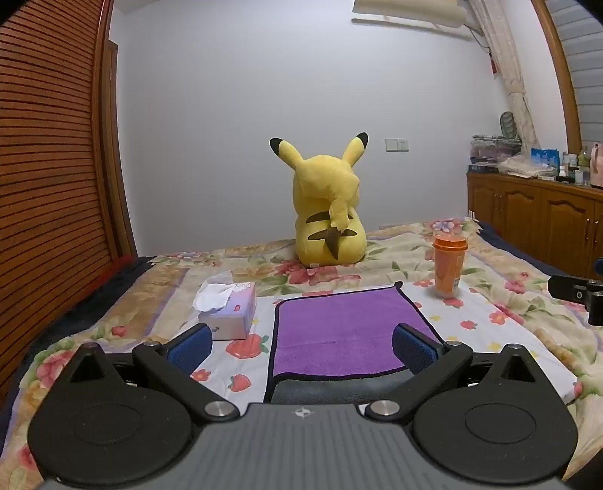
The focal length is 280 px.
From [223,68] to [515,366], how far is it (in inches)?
82.28

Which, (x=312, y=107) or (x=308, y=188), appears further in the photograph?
(x=312, y=107)

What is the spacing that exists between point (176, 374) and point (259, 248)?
1101mm

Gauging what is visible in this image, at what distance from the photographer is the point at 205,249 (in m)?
1.93

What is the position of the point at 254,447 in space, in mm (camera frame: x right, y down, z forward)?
(-10, 38, 48)

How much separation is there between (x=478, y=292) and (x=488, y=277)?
0.455 feet

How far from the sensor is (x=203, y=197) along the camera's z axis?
1.82 meters

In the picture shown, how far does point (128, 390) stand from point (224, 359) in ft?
1.41

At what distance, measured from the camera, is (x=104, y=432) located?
0.139 ft

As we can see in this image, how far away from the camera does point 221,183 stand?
1.80 metres

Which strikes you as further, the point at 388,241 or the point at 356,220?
the point at 388,241

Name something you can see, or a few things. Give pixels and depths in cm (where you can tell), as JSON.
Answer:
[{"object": "yellow plush toy", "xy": [328, 211], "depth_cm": 87.8}, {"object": "tissue box", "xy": [230, 307], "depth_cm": 52.1}, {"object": "purple towel", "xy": [335, 332], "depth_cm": 51.2}, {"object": "wooden cabinet", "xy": [535, 222], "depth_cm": 120.1}, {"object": "slatted wardrobe", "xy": [49, 170]}, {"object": "orange cup", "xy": [449, 264], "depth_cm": 56.1}]

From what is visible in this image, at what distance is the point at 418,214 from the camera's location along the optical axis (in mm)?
1952

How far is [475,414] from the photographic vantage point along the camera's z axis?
0.05 meters

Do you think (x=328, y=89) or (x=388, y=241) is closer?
(x=388, y=241)

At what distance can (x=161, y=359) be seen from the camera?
83 millimetres

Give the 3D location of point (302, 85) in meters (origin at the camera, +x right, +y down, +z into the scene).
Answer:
(-0.014, -1.179, 1.620)

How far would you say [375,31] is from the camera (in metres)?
1.49
